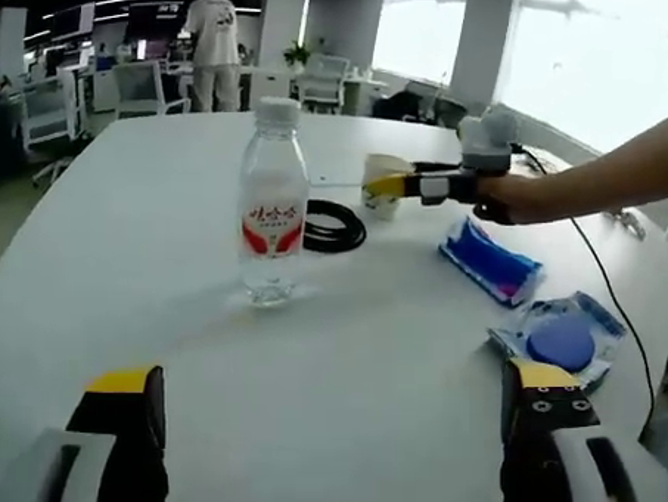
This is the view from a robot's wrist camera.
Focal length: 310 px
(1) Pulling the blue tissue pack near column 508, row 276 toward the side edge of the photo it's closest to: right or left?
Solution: Right.
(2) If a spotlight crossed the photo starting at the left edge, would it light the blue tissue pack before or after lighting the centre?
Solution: After.
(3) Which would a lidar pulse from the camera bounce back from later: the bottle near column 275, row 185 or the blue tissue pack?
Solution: The blue tissue pack.
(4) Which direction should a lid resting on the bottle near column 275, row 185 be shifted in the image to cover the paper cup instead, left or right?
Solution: Right.
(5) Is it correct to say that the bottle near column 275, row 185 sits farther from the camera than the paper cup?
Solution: No.
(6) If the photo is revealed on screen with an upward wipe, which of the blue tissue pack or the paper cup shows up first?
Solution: The blue tissue pack.
